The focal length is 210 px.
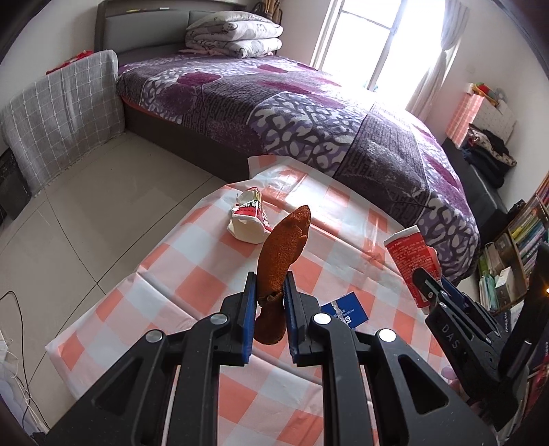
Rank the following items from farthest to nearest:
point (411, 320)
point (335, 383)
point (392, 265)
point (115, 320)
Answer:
point (392, 265), point (411, 320), point (115, 320), point (335, 383)

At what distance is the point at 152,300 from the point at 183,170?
676 millimetres

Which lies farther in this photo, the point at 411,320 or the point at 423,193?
the point at 423,193

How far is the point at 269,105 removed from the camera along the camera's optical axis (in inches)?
21.50

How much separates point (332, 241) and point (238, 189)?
20.9 centimetres

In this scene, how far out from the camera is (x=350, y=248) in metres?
0.371

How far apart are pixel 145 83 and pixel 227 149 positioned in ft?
1.746

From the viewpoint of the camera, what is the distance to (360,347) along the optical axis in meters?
0.064

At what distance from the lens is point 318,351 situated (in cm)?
6.3

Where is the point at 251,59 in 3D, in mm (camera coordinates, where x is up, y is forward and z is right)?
(1165, 1129, -130)

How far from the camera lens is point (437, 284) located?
14.2 centimetres

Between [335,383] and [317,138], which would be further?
[317,138]

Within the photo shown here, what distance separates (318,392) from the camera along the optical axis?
22.0cm

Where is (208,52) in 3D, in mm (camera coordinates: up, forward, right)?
(1266, 1091, -446)

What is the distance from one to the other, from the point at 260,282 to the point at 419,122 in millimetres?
1852

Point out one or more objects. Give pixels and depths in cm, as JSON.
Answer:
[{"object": "limp brown-orange wrapper", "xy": [283, 254], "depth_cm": 11.3}]

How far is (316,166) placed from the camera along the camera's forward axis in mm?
546

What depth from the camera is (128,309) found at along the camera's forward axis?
0.231 m
